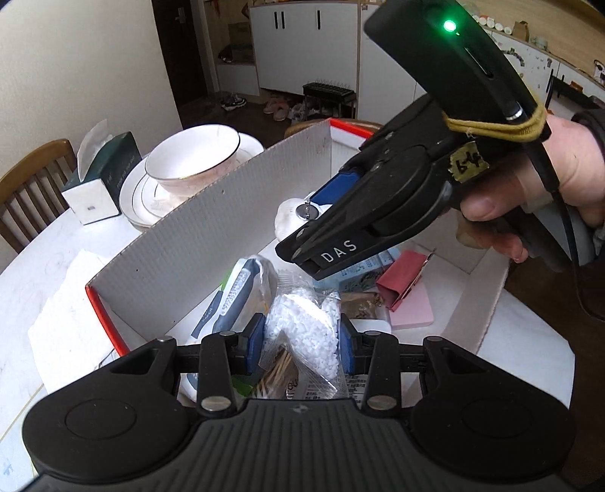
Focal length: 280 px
[INFO] camera-to-point [245, 209] distance: 25.6 centimetres
[INFO] camera-to-point [291, 29] distance: 162.5 centimetres
[INFO] camera-to-point [85, 221] distance: 35.8 centimetres
[INFO] camera-to-point [410, 163] distance: 10.5 centimetres
[INFO] camera-to-point [152, 164] distance: 29.0 centimetres
[INFO] camera-to-point [504, 202] distance: 9.8 centimetres
[INFO] point [111, 43] camera distance: 65.9 centimetres
